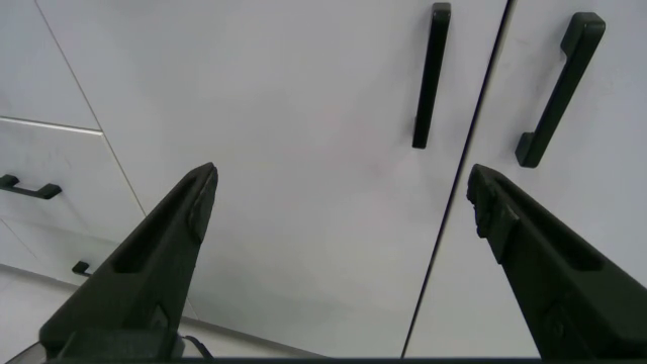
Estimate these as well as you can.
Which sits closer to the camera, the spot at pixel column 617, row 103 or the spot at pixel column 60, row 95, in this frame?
When the spot at pixel column 617, row 103 and the spot at pixel column 60, row 95 are compared by distance to the camera, the closer is the spot at pixel column 617, row 103.
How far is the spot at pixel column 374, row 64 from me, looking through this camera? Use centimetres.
The distance between the lens and the spot at pixel column 374, row 64 is 25.1 centimetres.
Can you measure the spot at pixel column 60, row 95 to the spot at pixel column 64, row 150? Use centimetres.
As the crow flies, the spot at pixel column 60, row 95 to the spot at pixel column 64, row 150 is 9.7 centimetres.
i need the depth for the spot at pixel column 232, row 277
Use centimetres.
The spot at pixel column 232, row 277 is at a depth of 51.1 centimetres.
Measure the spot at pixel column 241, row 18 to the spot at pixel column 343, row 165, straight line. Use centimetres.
distance from the spot at pixel column 241, row 18 to the spot at pixel column 343, row 165 is roughly 15.2 centimetres
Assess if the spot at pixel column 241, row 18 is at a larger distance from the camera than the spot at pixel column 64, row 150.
no
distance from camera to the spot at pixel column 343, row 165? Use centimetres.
The camera sees the spot at pixel column 343, row 165 at a depth of 31.7 centimetres.
